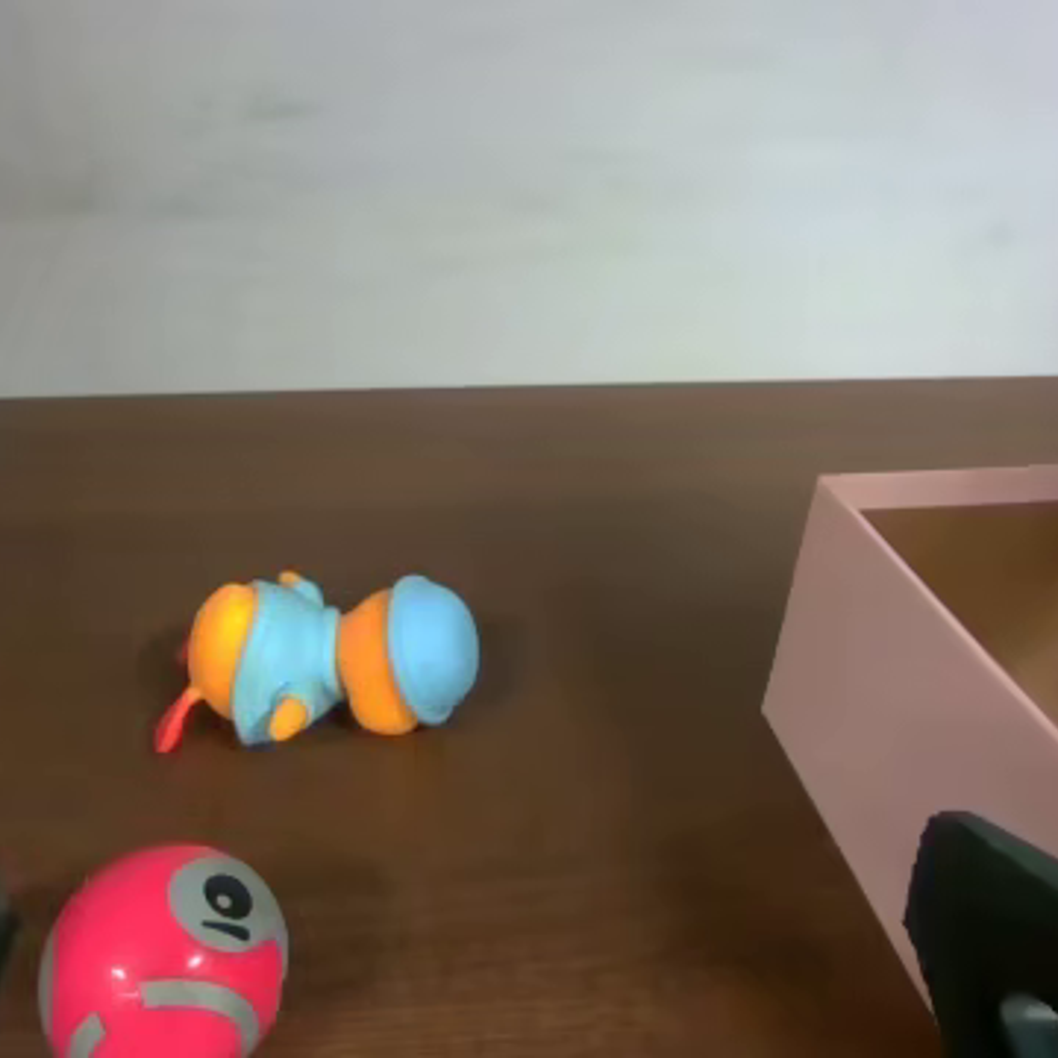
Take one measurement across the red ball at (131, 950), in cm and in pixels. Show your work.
True span ≈ 5.6 cm
Opposite edges: (42, 950), (286, 950)
Apparent span = 286 - 42 = 244 px
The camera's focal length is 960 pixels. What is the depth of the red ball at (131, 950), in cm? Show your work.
Depth = focal length * true span / apparent span = 960 * 5.6 / 244 = 22.0 cm
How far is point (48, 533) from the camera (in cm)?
46.8
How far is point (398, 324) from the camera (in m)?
0.609
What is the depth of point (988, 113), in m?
0.576
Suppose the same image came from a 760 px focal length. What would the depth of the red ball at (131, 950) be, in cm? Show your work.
Depth = focal length * true span / apparent span = 760 * 5.6 / 244 = 17.4 cm
